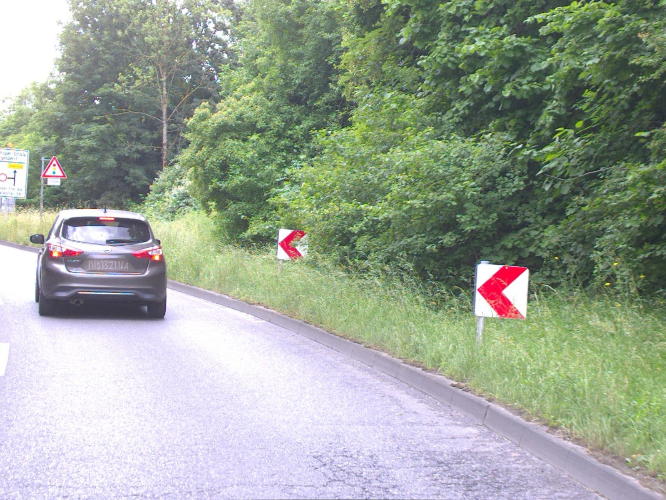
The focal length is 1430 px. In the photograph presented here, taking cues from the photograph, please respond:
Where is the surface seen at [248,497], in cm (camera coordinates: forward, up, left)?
(781, -134, 46)

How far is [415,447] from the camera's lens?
32.1 feet

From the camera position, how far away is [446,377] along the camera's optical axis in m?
12.7

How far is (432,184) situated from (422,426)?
973 cm

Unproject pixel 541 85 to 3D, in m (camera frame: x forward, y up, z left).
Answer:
(17.37, 2.00, -2.54)

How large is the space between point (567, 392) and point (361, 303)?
7717 mm

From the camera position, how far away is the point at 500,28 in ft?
60.6

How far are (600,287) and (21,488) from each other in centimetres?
1041

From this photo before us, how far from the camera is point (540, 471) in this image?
8.92 metres

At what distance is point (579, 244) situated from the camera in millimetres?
17626

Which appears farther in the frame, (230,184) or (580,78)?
(230,184)

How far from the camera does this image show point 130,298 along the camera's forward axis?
19.3 meters

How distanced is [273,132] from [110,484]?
85.0 feet

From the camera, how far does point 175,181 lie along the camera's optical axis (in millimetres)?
61165

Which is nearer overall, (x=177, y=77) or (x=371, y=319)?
(x=371, y=319)

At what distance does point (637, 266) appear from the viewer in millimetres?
14500

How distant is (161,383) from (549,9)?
7730 millimetres

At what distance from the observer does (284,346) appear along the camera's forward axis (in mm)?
17015

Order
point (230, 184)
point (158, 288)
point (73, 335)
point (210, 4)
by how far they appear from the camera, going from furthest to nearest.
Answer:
point (210, 4) > point (230, 184) > point (158, 288) > point (73, 335)

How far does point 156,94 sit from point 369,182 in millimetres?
47811

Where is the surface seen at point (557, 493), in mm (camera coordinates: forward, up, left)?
(8132, -1380, -1277)

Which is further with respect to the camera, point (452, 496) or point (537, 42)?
point (537, 42)

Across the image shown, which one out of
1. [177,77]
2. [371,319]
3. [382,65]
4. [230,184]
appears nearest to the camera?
[371,319]
